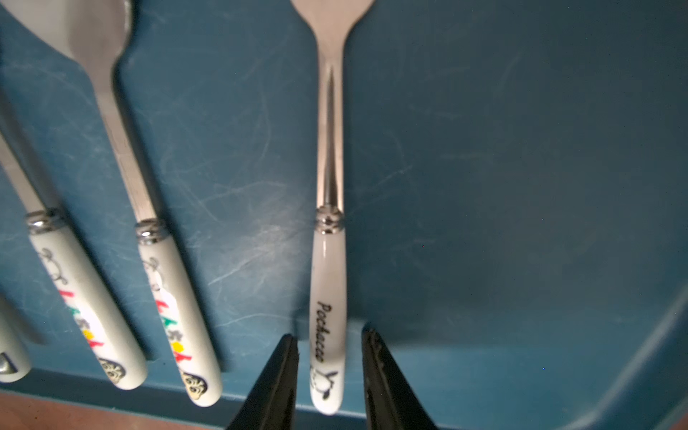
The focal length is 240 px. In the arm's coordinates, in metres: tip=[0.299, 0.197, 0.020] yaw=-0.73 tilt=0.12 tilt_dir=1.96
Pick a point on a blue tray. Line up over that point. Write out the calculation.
Blue tray: at (521, 185)
Where the gripper would land: (336, 350)
Error right in the image ≈ 0.051 m
Error up in the image ≈ 0.064 m
Image right, in the arm's axes = (cos(yaw), sin(yaw)) = (cos(-0.73), sin(-0.73)) = (0.745, -0.667)
Image up, in the arm's axes = (-sin(yaw), cos(yaw)) = (0.667, 0.745)
Move = error right × image right + error up × image up = 0.051 × (0.745, -0.667) + 0.064 × (0.667, 0.745) = (0.081, 0.014) m
Goal = tip + move = (0.299, 0.197) + (0.081, 0.014) = (0.380, 0.211) m
Length of the move = √(0.081² + 0.014²) = 0.082 m
Lined up to begin with (within 0.02 m)? 0.082 ≥ 0.02, so no
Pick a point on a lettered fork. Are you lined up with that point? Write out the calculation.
Lettered fork: at (329, 148)
Where the gripper would land: (336, 350)
Error right in the image ≈ -0.003 m
Error up in the image ≈ 0.072 m
Image right, in the arm's axes = (cos(yaw), sin(yaw)) = (cos(-0.73), sin(-0.73)) = (0.745, -0.667)
Image up, in the arm's axes = (-sin(yaw), cos(yaw)) = (0.667, 0.745)
Move = error right × image right + error up × image up = -0.003 × (0.745, -0.667) + 0.072 × (0.667, 0.745) = (0.046, 0.056) m
Goal = tip + move = (0.299, 0.197) + (0.046, 0.056) = (0.345, 0.253) m
Length of the move = √(0.046² + 0.056²) = 0.072 m
Lined up (within 0.02 m)? 0.072 ≥ 0.02, so no
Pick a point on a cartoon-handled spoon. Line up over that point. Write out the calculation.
Cartoon-handled spoon: at (163, 268)
Where the gripper would land: (336, 350)
Error right in the image ≈ -0.060 m
Error up in the image ≈ 0.033 m
Image right, in the arm's axes = (cos(yaw), sin(yaw)) = (cos(-0.73), sin(-0.73)) = (0.745, -0.667)
Image up, in the arm's axes = (-sin(yaw), cos(yaw)) = (0.667, 0.745)
Move = error right × image right + error up × image up = -0.060 × (0.745, -0.667) + 0.033 × (0.667, 0.745) = (-0.023, 0.065) m
Goal = tip + move = (0.299, 0.197) + (-0.023, 0.065) = (0.276, 0.262) m
Length of the move = √((-0.023)² + 0.065²) = 0.069 m
Lined up to begin with (within 0.02 m)? 0.069 ≥ 0.02, so no
